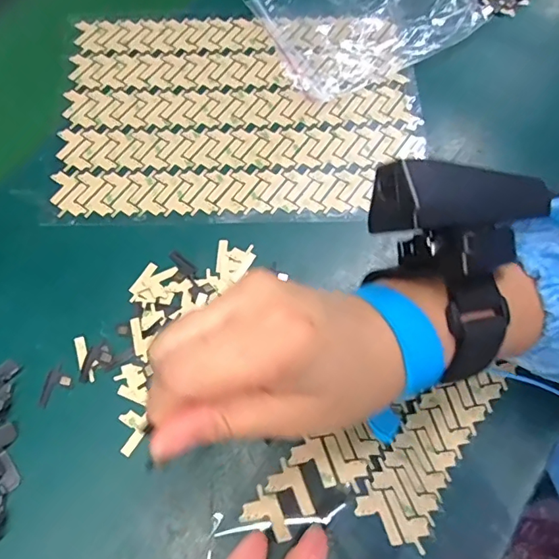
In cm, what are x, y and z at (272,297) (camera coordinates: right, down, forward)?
(-0.3, 0.6, 17.6)

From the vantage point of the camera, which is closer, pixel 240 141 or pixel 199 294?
pixel 199 294

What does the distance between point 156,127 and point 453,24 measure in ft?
0.734

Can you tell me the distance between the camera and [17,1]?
1.382 ft

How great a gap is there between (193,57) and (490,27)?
0.221 metres

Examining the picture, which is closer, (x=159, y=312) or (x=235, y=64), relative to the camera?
(x=159, y=312)

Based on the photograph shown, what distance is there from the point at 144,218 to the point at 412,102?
0.654ft

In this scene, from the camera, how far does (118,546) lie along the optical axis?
0.791 ft

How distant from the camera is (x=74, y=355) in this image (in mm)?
278

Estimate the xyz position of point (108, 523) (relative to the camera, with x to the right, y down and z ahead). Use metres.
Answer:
(-0.087, 0.123, 0.245)

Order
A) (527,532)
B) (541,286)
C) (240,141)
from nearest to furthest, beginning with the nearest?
1. (541,286)
2. (240,141)
3. (527,532)

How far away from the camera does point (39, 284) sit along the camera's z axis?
29.3cm

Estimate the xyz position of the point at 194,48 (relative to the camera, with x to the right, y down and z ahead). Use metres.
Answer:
(-0.063, -0.169, 0.371)

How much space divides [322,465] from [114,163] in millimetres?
232

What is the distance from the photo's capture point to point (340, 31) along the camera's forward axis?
1.253 ft

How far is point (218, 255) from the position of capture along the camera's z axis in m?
0.307

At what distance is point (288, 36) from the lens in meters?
0.376

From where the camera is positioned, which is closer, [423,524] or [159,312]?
[423,524]

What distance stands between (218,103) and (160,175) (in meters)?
0.071

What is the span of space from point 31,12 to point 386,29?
28.8 cm

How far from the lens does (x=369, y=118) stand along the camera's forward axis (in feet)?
1.154

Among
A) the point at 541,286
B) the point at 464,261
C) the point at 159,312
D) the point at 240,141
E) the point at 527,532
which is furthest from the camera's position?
the point at 527,532

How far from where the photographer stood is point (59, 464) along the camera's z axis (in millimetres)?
256
